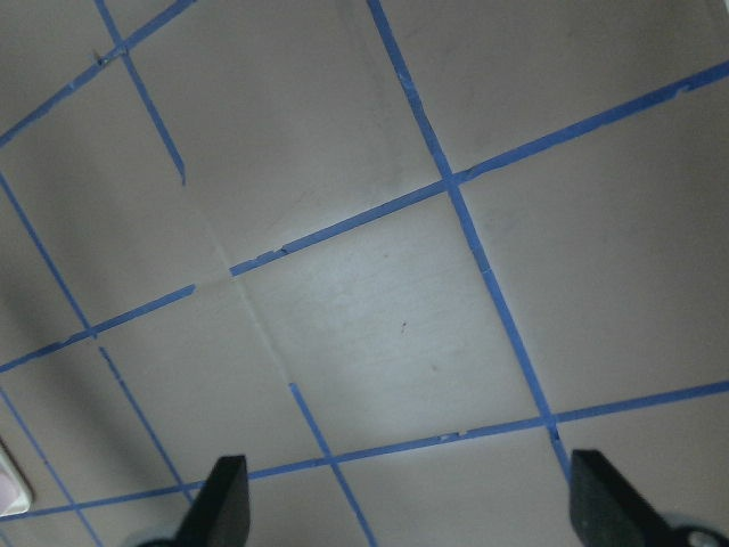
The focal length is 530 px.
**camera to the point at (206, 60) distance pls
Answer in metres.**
I'd estimate 0.483 metres.

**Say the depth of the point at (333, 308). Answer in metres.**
The point at (333, 308) sits about 0.528 metres away.

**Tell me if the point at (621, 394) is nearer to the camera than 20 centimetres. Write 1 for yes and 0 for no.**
0

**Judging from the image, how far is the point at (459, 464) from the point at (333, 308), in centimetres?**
Looks like 20.6 centimetres.

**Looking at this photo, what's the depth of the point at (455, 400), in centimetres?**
Estimated at 51.8 centimetres.

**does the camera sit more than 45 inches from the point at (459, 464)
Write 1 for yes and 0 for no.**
0

